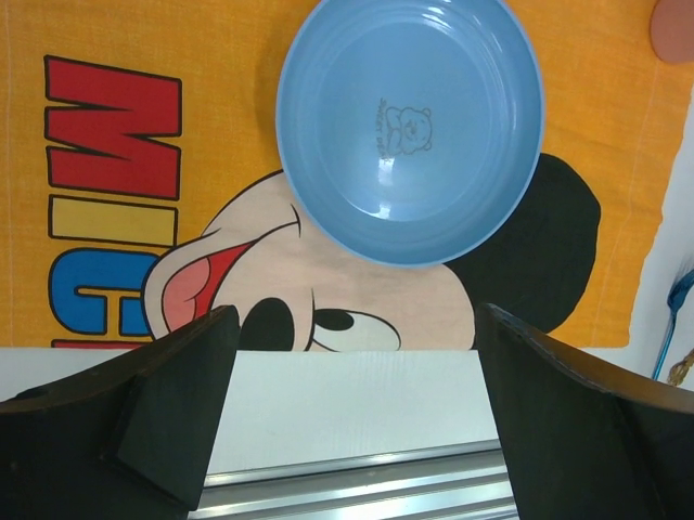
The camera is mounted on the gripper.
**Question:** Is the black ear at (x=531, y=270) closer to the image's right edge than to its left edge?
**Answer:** yes

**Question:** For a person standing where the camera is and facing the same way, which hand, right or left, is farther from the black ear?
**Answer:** left

